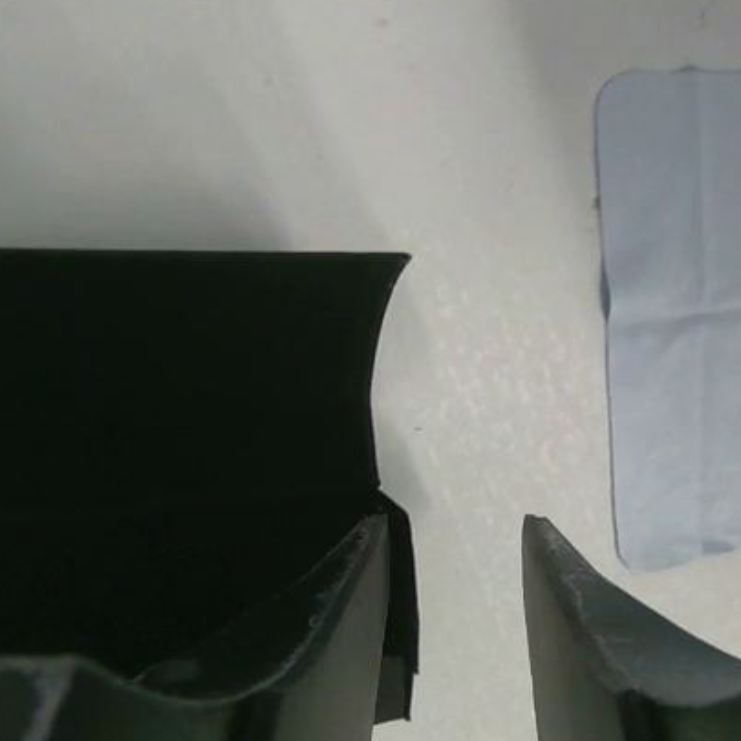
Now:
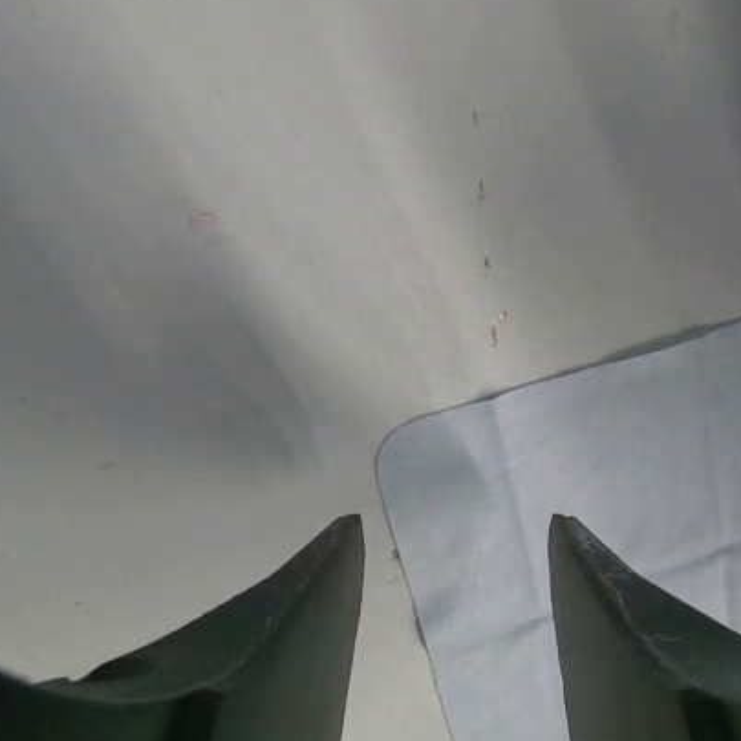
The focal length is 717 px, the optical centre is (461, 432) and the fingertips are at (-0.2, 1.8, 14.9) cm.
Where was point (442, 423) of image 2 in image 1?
[652, 83]
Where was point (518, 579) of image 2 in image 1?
[690, 266]
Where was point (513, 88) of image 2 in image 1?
out of view
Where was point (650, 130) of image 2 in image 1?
out of view
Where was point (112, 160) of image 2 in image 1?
out of view
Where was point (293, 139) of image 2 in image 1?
out of view
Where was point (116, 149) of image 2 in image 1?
out of view
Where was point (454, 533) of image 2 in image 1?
[647, 198]
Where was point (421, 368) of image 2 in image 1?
[644, 26]
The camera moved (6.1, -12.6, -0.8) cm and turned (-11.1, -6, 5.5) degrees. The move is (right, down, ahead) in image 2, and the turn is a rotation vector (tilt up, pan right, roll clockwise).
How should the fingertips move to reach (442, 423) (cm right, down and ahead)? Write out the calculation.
Same point in image 1: (652, 83)
Lens distortion: small
Without the rotation = (652, 83) rotated by (11.1, 6, -5.5) degrees = (718, -151)
Disparity in y = -151 − 423 = -574 px
Pixels from centre = -151 − 432 = -583 px
Depth = (focal length × move down − pixels from centre × move ahead) / disparity = (717 × (-12.6) − (-583) × (-0.8)) / (-574) = (-9034.2 − 466.4) / (-574) = -9500.6 / (-574) = 16.6 cm
Right of the camera = (x − centre x) × depth / focal length = (442 − 461) × 16.6 / 717 = -0.4 cm
Down from the camera = (y − centre y) × depth / focal length = (423 − 432) × 16.6 / 717 = -0.2 cm
From the fingertips = (right, down, depth) − fingertips = (-0.4, -0.2, 16.6) − (-0.2, 1.8, 14.9) = (-0.2, -2.0, 1.7) cm
Between the fingers? no
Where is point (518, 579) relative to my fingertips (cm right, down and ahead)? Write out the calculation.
Same point in image 1: (690, 266)
Lens distortion: small
Without the rotation = (690, 266) rotated by (11.1, 6, -5.5) degrees = (770, 72)
Disparity in y = 72 − 579 = -507 px
Pixels from centre = 72 − 432 = -360 px
Depth = (focal length × move down − pixels from centre × move ahead) / disparity = (717 × (-12.6) − (-360) × (-0.8)) / (-507) = (-9034.2 − 288) / (-507) = -9322.2 / (-507) = 18.4 cm
Right of the camera = (x − centre x) × depth / focal length = (518 − 461) × 18.4 / 717 = 1.5 cm
Down from the camera = (y − centre y) × depth / focal length = (579 − 432) × 18.4 / 717 = 3.8 cm
From the fingertips = (right, down, depth) − fingertips = (1.5, 3.8, 18.4) − (-0.2, 1.8, 14.9) = (1.7, 2.0, 3.5) cm
Between the fingers? no
